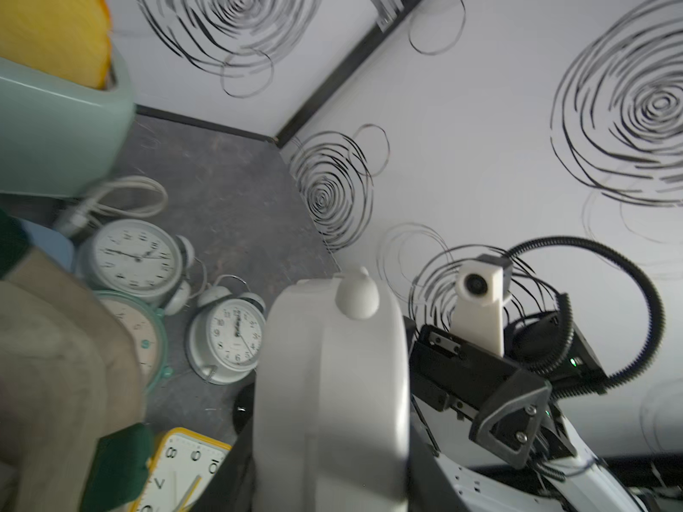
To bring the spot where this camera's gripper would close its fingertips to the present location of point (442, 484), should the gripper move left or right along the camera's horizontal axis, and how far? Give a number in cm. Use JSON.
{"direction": "right", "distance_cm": 2.6}

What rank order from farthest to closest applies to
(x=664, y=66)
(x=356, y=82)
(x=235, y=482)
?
(x=356, y=82) → (x=664, y=66) → (x=235, y=482)

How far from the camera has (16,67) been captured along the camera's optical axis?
23.2 cm

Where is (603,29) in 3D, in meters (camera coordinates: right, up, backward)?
(0.460, 0.374, -0.526)

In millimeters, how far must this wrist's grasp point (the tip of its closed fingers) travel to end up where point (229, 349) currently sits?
358

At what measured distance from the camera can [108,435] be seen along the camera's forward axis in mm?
168

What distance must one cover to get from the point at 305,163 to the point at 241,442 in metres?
0.849

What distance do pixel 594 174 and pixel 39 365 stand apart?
2.677 feet

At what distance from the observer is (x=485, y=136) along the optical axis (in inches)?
24.84

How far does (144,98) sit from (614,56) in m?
0.854

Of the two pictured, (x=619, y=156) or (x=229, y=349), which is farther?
(x=619, y=156)

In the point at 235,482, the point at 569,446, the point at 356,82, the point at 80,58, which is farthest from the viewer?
the point at 356,82

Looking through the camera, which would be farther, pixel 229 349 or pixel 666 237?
pixel 666 237

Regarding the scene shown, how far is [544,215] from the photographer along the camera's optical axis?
60.2cm

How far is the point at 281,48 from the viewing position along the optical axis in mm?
604

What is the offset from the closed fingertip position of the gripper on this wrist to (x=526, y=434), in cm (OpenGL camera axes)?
(14.5, -7.6, -12.8)

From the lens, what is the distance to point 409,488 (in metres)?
0.071

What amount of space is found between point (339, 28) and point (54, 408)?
0.757 meters

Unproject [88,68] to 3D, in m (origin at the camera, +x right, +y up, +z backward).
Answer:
(-0.254, 0.176, -0.277)

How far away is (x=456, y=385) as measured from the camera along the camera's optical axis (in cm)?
27.7

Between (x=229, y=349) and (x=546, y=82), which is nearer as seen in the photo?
(x=229, y=349)

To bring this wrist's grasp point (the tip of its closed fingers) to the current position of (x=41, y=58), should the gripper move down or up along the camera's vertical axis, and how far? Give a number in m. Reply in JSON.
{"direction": "up", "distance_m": 0.221}

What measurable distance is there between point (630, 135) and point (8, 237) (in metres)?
0.815

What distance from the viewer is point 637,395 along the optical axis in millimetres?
569

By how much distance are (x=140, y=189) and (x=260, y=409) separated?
0.496 meters

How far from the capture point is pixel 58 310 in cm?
18.1

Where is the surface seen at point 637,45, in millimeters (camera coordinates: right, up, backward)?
(500, 334, -510)
